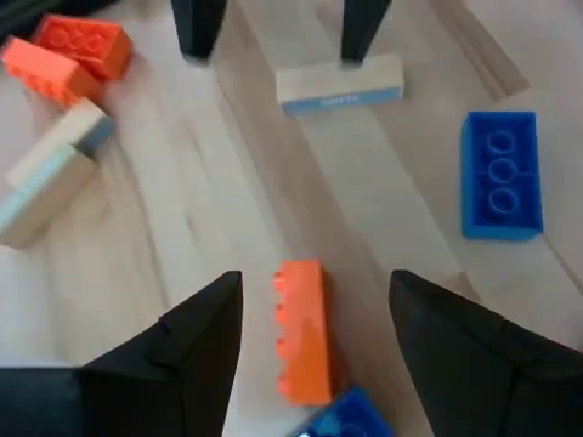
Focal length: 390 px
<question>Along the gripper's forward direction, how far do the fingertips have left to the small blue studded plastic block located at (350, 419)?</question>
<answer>approx. 3.1 centimeters</answer>
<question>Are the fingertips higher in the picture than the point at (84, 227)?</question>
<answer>no</answer>
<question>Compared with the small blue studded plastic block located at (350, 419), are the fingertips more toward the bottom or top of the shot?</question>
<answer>top</answer>
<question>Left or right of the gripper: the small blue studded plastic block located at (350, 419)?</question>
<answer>right</answer>
